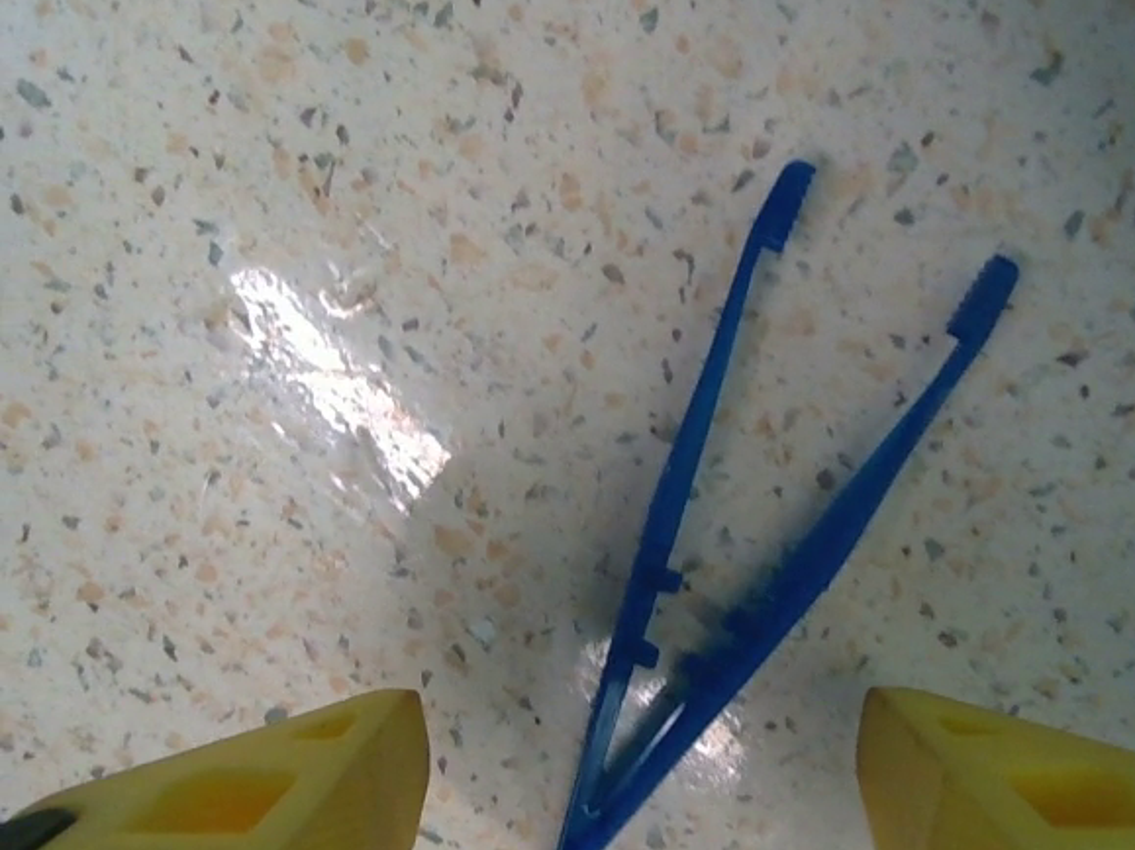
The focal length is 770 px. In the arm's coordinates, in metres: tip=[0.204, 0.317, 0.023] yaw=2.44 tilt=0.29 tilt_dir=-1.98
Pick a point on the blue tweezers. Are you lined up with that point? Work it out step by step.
Blue tweezers: pixel (612, 788)
Where the gripper would land: (647, 685)
Error right in the image ≈ -0.005 m
Error up in the image ≈ -0.016 m
Image right, in the arm's axes = (cos(yaw), sin(yaw)) = (cos(2.44), sin(2.44)) = (-0.764, 0.645)
Image up, in the arm's axes = (-sin(yaw), cos(yaw)) = (-0.645, -0.764)
Move = error right · image right + error up · image up = -0.005 · (-0.764, 0.645) + (-0.016) · (-0.645, -0.764) = (0.014, 0.009) m
Target = tip + move = (0.204, 0.317) + (0.014, 0.009) = (0.218, 0.326) m
Distance to move = √(0.014² + 0.009²) = 0.017 m
Lined up (within 0.02 m)? 0.017 < 0.02, so yes
